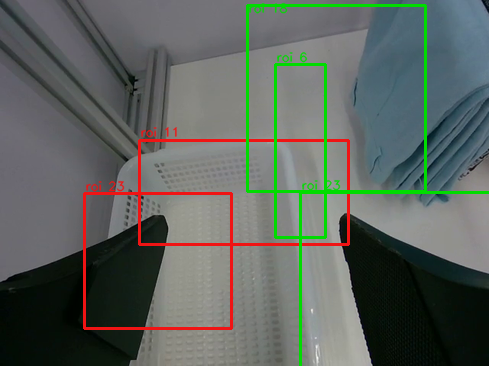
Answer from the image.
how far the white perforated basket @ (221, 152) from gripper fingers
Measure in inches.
12.4 inches
